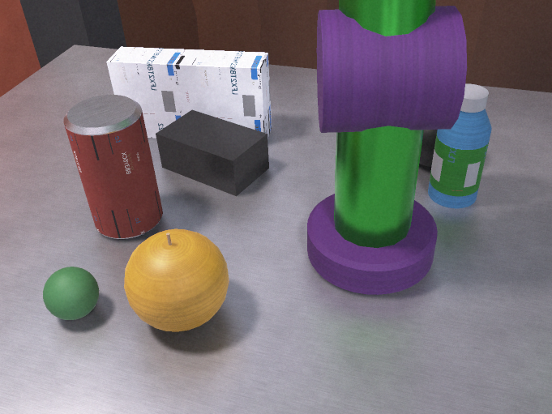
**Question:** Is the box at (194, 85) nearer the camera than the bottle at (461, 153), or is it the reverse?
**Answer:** The bottle

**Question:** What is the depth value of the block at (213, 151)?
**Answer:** 58.9 cm

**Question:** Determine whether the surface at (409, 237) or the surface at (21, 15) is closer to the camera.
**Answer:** The surface at (409, 237)

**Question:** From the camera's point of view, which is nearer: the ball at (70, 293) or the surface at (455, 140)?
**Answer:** The ball at (70, 293)

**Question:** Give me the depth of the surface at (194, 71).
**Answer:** 63.3 cm

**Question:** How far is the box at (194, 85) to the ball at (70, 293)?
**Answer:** 28.6 cm

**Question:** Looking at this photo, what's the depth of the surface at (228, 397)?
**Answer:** 41.5 cm

